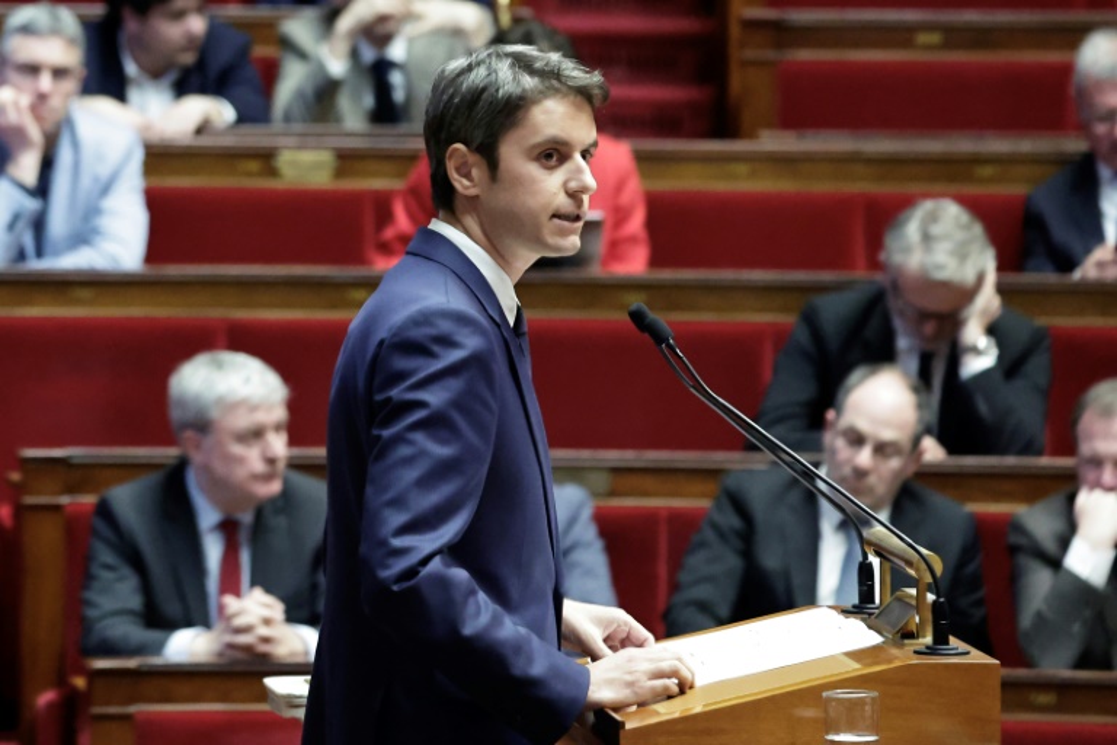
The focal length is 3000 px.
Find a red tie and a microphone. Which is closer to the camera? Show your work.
Red tie: pixel (230, 560), depth ≈ 468.1 cm
Microphone: pixel (806, 480), depth ≈ 334.1 cm
Depths: 334.1 < 468.1
Closer: microphone
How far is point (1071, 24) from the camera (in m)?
6.338
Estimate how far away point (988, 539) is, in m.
4.845
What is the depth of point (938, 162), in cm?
576.9
